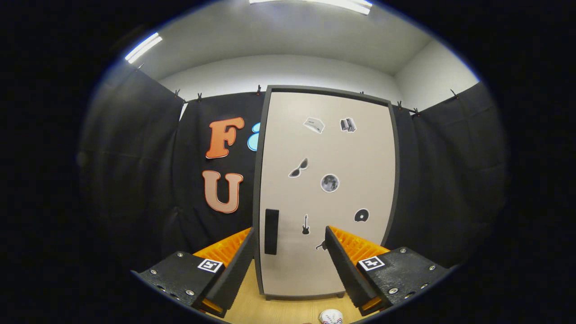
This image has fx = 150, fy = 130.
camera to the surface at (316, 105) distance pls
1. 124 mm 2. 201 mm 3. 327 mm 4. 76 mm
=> 3
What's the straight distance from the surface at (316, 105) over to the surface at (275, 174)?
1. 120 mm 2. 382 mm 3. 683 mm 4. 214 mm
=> 4
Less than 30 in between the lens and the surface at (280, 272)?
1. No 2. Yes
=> 2
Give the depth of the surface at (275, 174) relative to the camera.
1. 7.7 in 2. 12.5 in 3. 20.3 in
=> 2
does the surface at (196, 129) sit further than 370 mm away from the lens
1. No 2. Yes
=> 2
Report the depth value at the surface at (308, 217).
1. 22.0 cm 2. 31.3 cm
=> 2
